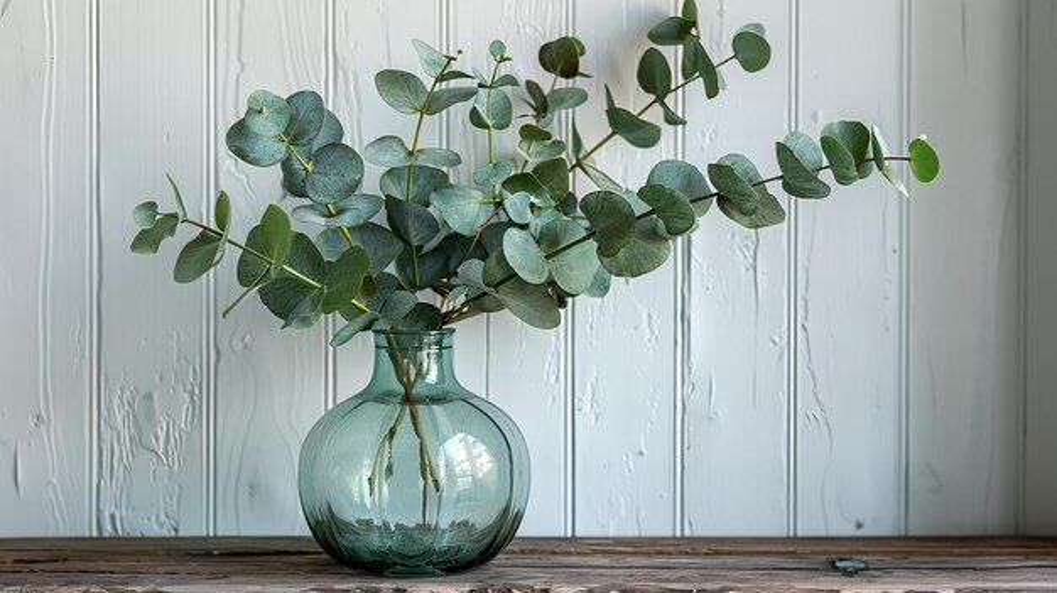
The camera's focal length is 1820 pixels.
Tell me the distance from the viewpoint to the green glass vase located at (414,467). Use meters.

Its depth is about 1.47 m.

How much distance lies between the green glass vase located at (414,467) and the vase neck located at (414,360), point to point (meters)?

Estimated: 0.09 m.

Can you estimate how far the round green leaf located at (569,255) is from the eucalyptus branch located at (639,218) (meters)?

Looks like 0.06 m.

So how far is the spot at pixel (200,120) from the spot at pixel (1013,440) (meters)?

Best guess: 0.80 m.

